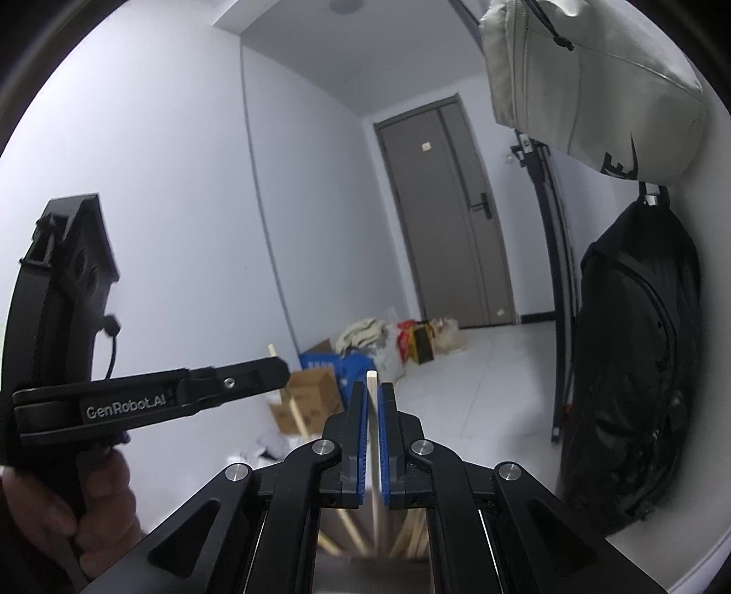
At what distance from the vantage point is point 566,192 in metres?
0.804

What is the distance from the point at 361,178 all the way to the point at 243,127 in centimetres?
114.5

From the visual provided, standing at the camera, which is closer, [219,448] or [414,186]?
[219,448]

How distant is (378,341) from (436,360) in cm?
60.0

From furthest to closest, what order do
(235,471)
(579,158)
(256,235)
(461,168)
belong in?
(461,168) > (256,235) > (579,158) > (235,471)

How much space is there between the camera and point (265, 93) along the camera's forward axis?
1.205 m

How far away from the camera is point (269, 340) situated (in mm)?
1196

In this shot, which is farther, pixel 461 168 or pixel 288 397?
pixel 461 168

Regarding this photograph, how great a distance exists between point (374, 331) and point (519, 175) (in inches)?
65.62

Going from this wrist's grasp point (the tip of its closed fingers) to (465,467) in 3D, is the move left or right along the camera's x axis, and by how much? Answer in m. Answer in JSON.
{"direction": "right", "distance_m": 0.027}

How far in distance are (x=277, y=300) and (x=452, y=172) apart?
175.7cm

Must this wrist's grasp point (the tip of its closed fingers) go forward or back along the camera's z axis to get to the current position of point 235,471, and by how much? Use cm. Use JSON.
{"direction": "back", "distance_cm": 6.7}

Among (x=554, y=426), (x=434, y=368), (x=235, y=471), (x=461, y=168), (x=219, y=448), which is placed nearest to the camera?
(x=235, y=471)

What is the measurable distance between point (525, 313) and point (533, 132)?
2.200 meters

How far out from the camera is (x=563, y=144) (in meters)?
0.178

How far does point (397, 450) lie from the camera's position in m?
0.079

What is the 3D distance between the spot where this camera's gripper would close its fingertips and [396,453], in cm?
5.2

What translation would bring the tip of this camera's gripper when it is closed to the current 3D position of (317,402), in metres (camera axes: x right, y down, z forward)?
(-0.206, 0.283, 0.881)

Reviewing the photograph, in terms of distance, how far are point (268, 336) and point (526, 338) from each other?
1.660 m

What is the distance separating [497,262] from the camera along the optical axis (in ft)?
6.882

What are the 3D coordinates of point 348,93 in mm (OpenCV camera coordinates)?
(-220, -2092, 2019)

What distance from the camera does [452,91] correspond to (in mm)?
1761

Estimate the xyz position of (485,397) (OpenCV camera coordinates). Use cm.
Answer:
(54.7, 38.9, 124.6)

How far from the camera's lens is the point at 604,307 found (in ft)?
0.778

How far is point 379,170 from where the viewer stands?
228.7 cm

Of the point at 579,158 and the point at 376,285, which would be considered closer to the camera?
the point at 579,158

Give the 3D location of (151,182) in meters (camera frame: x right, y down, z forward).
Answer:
(-0.820, -0.500, 0.715)
